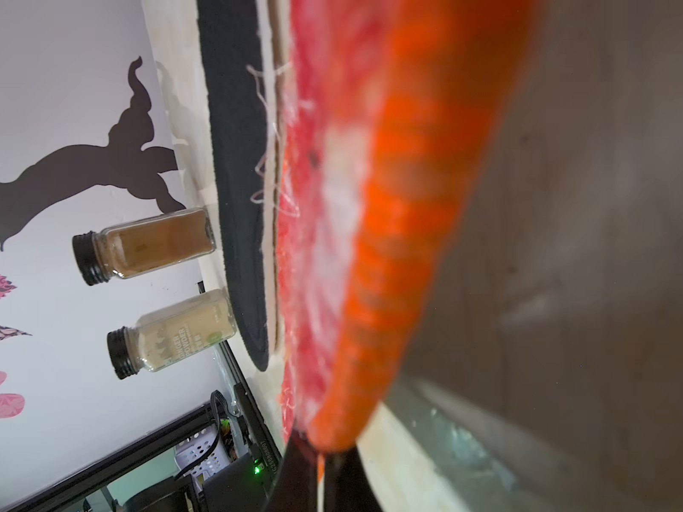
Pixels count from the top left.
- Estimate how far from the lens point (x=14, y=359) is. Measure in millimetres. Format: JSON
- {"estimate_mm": 375}
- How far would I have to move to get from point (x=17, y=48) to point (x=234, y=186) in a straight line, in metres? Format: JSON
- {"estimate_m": 0.370}
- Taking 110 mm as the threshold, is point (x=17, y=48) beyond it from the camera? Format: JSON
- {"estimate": true}
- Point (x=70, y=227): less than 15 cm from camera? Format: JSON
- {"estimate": false}
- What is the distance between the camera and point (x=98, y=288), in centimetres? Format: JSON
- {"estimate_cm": 41.0}
